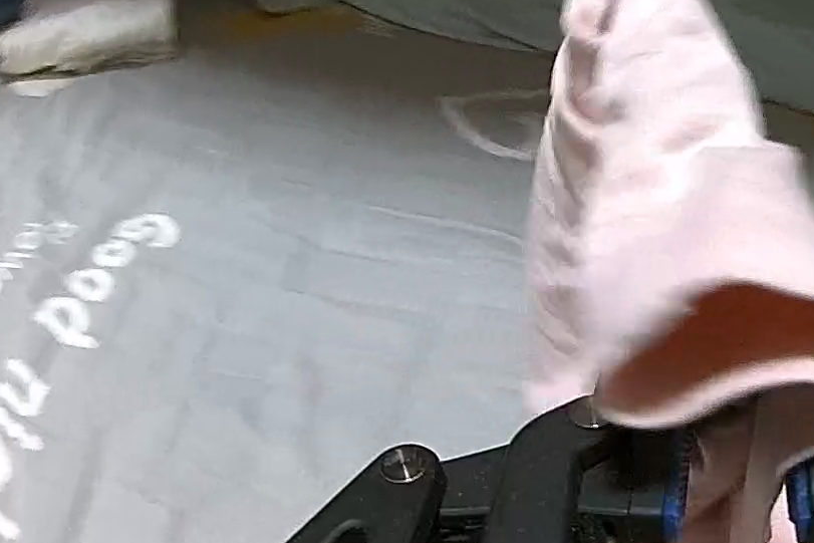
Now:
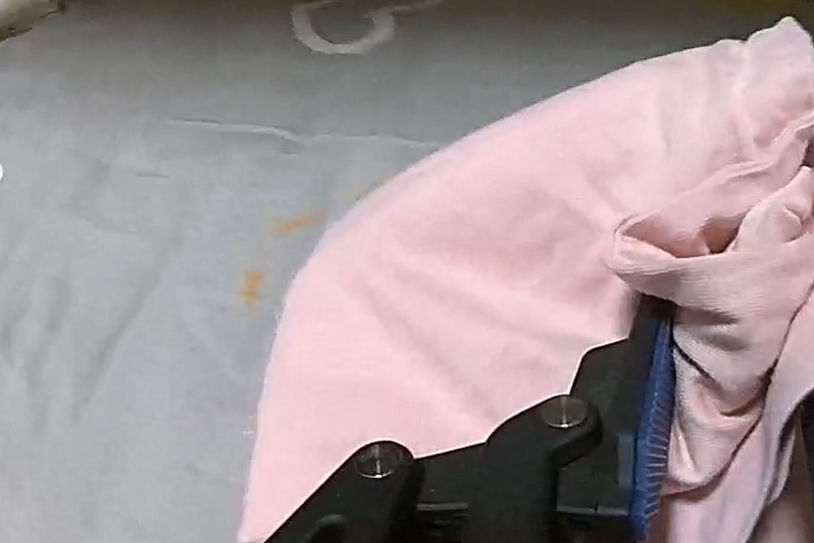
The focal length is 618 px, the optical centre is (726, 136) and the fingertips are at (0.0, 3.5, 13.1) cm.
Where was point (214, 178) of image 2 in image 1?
[447, 271]
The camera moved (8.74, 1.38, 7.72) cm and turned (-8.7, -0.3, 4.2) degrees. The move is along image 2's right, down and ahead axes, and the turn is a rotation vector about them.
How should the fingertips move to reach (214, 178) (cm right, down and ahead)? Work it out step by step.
Match in image 1: (447, 271)
Lens distortion: too large to triangulate
Depth by eye ~ 18.8 cm
Right of the camera ~ -21.0 cm
Down from the camera ~ 1.7 cm
From the fingertips = (right, down, depth) - fingertips = (-21.0, 1.7, 18.8) - (0.0, 3.5, 13.1) = (-21.0, -1.8, 5.7) cm
Between the fingers? no
